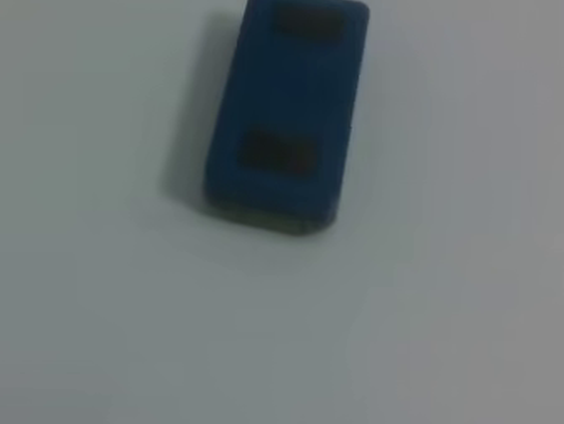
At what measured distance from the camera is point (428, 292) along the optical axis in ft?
1.29

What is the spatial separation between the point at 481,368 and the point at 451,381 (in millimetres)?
13

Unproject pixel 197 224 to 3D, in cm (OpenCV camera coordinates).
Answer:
(-3.3, 0.5, 39.8)

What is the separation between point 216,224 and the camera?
0.40 meters

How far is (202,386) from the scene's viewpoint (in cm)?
36.7

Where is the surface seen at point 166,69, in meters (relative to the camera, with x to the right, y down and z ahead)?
(-0.050, -0.061, 0.433)

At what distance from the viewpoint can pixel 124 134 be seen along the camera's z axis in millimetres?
414

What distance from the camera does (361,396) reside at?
0.37 meters

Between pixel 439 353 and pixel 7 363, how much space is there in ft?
0.52

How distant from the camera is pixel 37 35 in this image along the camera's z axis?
1.424ft

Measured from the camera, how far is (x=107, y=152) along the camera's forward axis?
409 millimetres

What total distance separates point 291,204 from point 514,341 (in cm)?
9.7

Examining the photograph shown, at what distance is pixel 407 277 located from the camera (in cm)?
39.7

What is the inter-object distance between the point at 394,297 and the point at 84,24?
0.18 m

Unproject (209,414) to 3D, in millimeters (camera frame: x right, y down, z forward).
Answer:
(-26, 73, 362)

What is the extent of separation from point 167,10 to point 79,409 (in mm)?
185

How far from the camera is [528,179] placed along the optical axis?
425mm

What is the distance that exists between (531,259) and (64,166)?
0.618 feet
